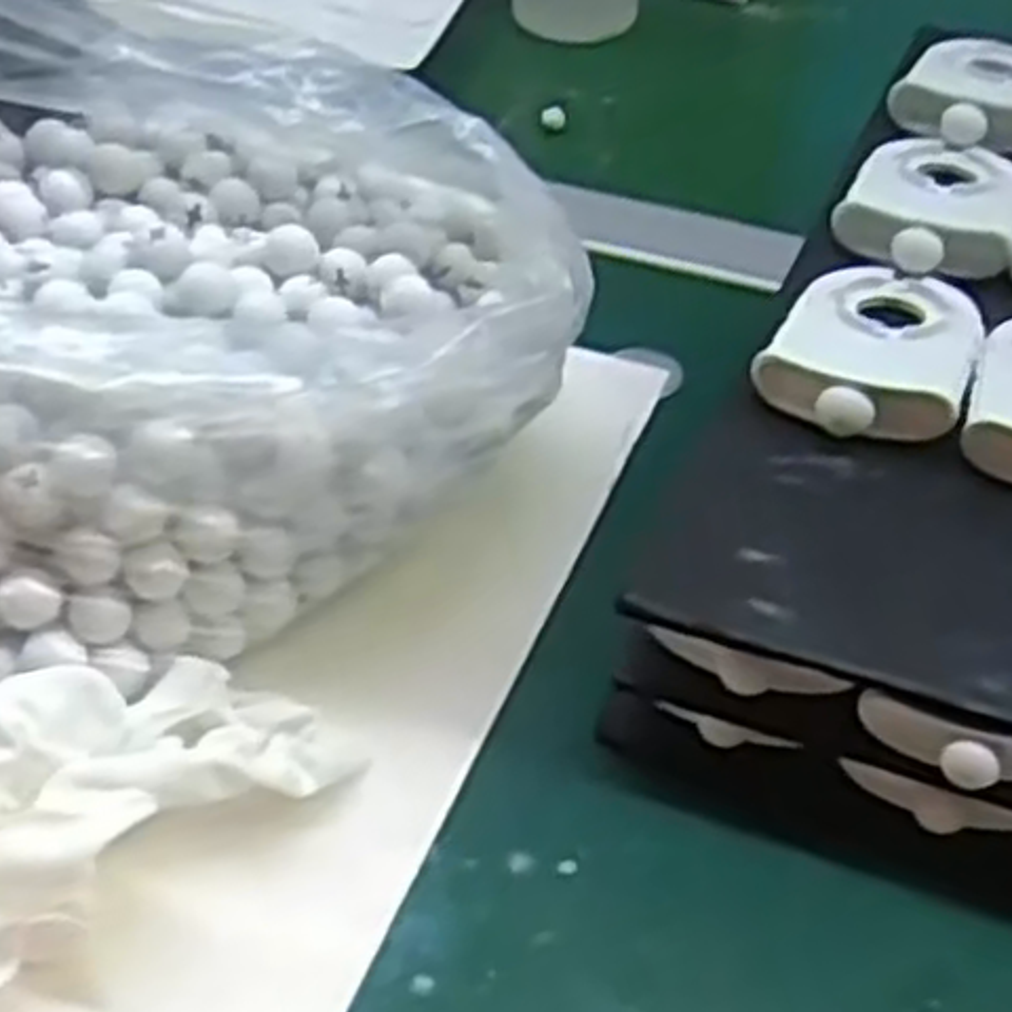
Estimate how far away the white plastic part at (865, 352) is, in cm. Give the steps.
Endpoints: (753, 357), (978, 357)
Actual size ~ 6.8 cm
Apparent size = 978 - 753 = 225 px
Focal length ~ 1490 px
Depth = focal length * actual size / apparent size = 1490 * 6.8 / 225 = 45.0 cm
